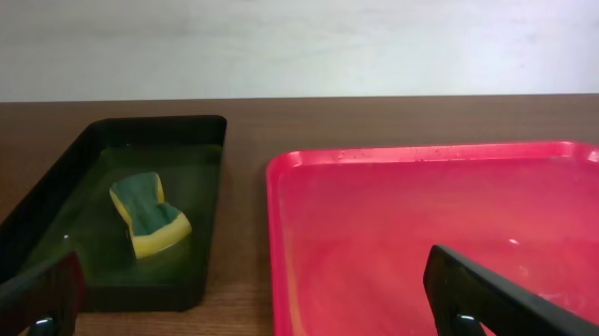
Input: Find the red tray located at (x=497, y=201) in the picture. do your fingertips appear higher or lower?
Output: lower
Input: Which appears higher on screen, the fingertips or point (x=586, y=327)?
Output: the fingertips
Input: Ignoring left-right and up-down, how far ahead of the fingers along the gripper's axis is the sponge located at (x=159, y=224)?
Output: about 17.8 centimeters
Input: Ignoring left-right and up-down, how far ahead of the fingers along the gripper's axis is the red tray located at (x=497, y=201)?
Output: about 23.2 centimeters
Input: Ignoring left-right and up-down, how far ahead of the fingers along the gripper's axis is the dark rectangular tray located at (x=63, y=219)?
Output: about 22.1 centimeters
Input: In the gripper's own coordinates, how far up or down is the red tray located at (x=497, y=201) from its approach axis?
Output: 14.3 centimeters down
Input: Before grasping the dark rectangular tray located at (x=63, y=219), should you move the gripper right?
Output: no
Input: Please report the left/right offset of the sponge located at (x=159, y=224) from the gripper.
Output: 8.7 centimeters left
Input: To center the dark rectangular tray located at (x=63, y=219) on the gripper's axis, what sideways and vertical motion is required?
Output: 20.2 centimeters left / 16.0 centimeters down
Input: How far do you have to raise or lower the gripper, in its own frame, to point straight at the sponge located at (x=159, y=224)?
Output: 13.1 centimeters down
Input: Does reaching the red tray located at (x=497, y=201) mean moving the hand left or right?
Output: right
